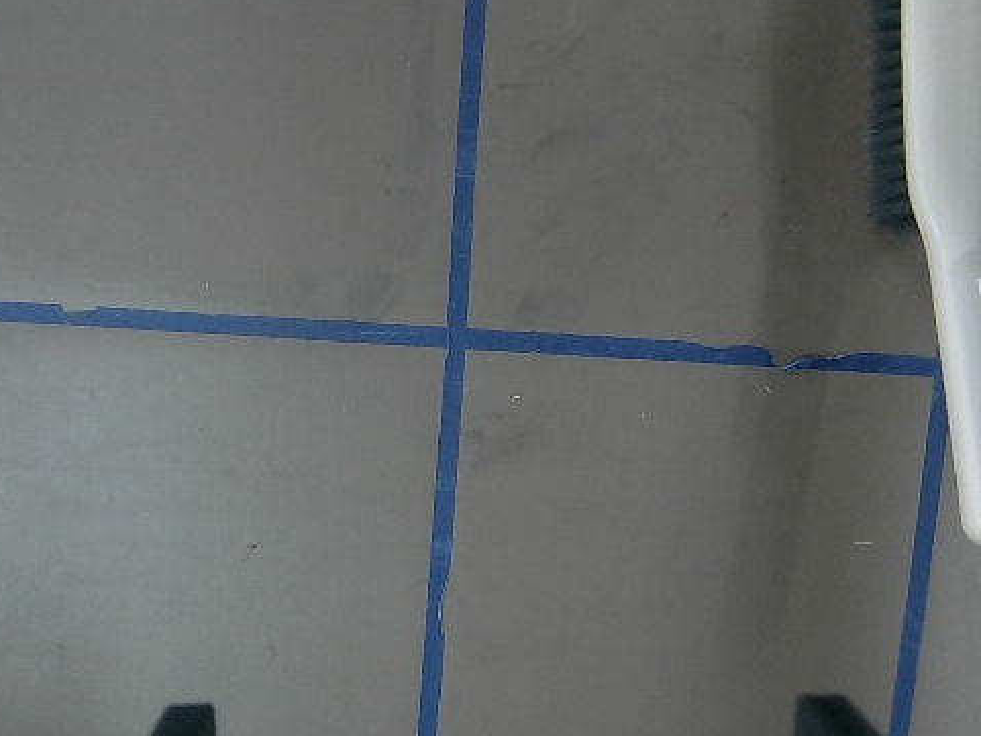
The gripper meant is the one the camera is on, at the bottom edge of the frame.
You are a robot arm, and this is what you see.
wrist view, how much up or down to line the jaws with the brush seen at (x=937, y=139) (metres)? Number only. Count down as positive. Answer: -0.137
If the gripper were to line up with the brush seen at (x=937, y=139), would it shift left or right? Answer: right
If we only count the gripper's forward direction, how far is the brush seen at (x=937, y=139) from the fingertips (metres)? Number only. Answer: 0.248
